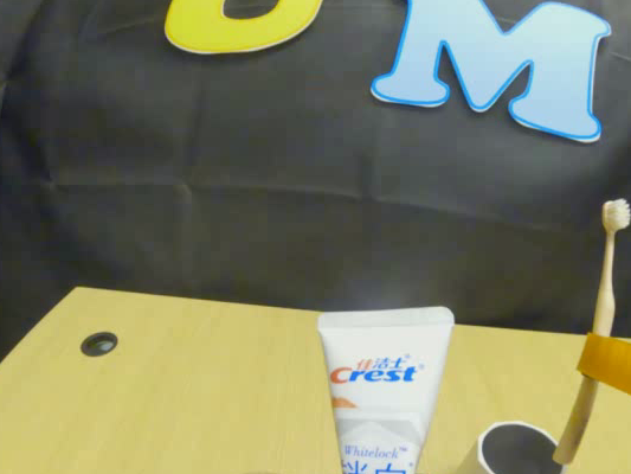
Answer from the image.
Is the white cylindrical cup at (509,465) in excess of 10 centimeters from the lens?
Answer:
yes
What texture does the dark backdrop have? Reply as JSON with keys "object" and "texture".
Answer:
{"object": "dark backdrop", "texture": "creased"}
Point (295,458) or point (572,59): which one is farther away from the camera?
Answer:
point (572,59)
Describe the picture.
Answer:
A white tube, a cup and a toothbrush beside an orange gripper finger are seen at a light wood-look desk, with a dark backdrop and colourful cut-out letters behind.
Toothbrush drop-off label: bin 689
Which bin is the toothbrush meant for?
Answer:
Bin 689
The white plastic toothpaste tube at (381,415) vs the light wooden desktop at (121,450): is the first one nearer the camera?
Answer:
yes
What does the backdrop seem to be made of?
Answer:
Black fabric or sheeting
